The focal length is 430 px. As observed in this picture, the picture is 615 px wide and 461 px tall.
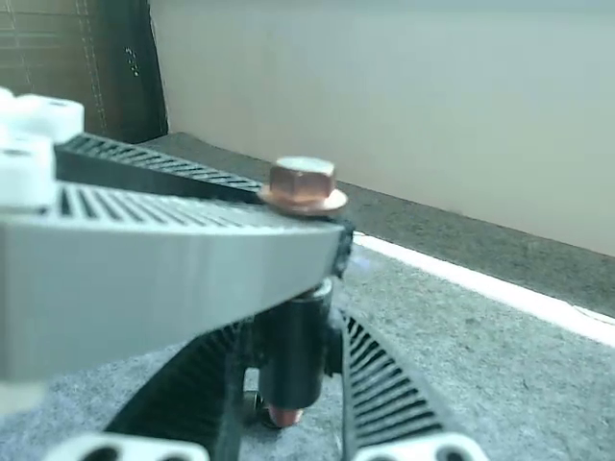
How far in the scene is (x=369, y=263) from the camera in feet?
1.325

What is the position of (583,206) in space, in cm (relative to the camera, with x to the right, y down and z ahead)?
(25.5, -2.3, 41.8)

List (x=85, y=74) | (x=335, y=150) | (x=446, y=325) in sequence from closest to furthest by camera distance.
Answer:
(x=446, y=325)
(x=335, y=150)
(x=85, y=74)

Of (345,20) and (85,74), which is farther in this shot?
(85,74)

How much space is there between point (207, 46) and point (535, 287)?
53.8 cm

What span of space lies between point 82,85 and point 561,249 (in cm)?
68.0

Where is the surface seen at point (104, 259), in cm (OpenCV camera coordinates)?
(-2.5, 0.3, 5.2)

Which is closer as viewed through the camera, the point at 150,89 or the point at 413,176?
the point at 413,176

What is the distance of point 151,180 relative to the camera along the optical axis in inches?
3.75

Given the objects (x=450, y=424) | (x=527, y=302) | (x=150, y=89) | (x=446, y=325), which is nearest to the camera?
(x=450, y=424)

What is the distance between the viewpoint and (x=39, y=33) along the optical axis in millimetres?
589

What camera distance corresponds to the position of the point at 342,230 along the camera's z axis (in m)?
0.099

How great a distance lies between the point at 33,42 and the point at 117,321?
2.290ft

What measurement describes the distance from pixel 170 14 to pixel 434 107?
0.437 metres

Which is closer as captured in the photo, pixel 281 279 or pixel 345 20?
pixel 281 279

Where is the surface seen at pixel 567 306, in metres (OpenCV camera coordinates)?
(0.200, 0.061, 0.350)

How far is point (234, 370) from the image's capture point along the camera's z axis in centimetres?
9.7

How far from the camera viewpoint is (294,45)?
0.542m

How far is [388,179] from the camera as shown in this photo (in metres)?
0.536

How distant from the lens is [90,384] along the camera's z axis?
27.6cm

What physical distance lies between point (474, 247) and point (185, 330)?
40.6cm

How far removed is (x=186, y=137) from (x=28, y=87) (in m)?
0.227

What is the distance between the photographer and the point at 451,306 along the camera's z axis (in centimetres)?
34.9
